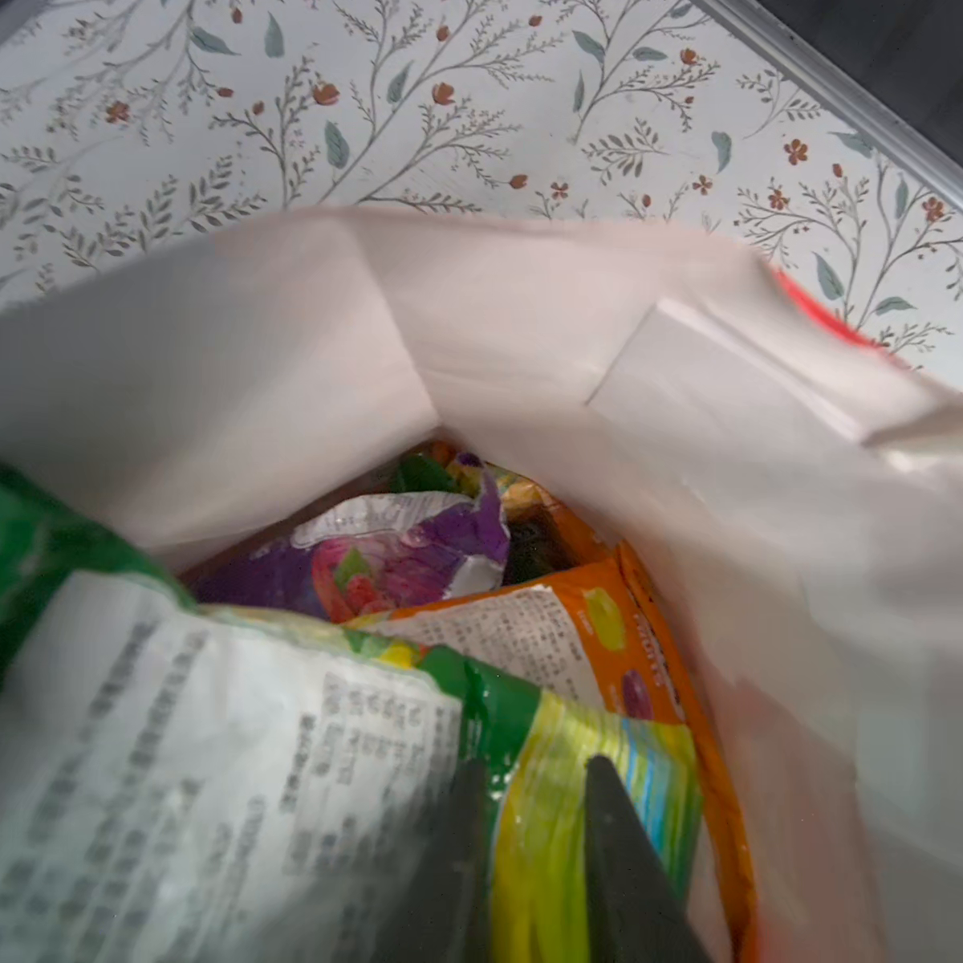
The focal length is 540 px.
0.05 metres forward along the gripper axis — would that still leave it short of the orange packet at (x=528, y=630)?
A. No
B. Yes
A. No
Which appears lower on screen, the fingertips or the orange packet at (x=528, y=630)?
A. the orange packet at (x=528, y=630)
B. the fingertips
B. the fingertips
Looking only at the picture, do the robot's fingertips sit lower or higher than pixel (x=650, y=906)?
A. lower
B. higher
B. higher
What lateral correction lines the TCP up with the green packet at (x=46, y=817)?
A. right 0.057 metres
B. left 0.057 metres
B. left 0.057 metres
